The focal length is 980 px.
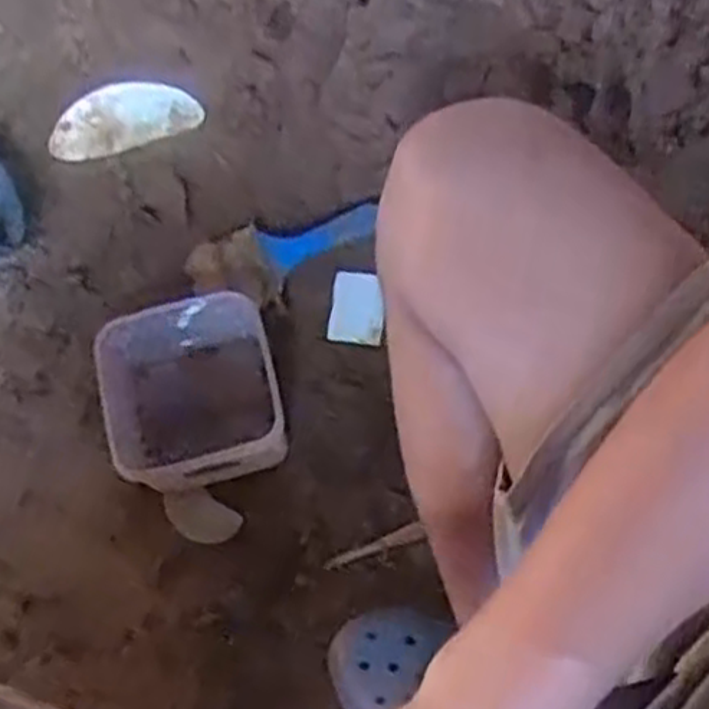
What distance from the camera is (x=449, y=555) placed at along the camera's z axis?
1.831 feet

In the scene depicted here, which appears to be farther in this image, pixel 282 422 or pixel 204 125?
pixel 204 125

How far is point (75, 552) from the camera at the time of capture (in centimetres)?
79.9

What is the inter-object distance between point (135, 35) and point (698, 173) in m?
0.54

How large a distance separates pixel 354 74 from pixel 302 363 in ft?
0.85

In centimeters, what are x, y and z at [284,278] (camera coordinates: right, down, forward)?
(-5.9, -6.4, 83.5)

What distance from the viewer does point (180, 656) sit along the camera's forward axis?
76.9 centimetres

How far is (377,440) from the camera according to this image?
82.5cm

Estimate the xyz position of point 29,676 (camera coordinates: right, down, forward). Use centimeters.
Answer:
(-25.5, 25.3, 75.8)

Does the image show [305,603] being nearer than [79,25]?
Yes

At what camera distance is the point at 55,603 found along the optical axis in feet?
2.57

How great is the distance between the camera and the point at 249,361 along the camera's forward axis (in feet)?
2.64

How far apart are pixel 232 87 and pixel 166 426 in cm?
32.7

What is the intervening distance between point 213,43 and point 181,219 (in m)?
0.18

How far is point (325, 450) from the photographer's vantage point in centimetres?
80.4

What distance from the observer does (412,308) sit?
0.55 m

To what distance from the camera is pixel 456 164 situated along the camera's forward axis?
523 mm

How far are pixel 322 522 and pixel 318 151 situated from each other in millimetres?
329

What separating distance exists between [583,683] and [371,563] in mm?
442

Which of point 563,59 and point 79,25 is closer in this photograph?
point 563,59

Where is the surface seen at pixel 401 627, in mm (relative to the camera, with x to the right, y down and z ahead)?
(35, 204, 720)
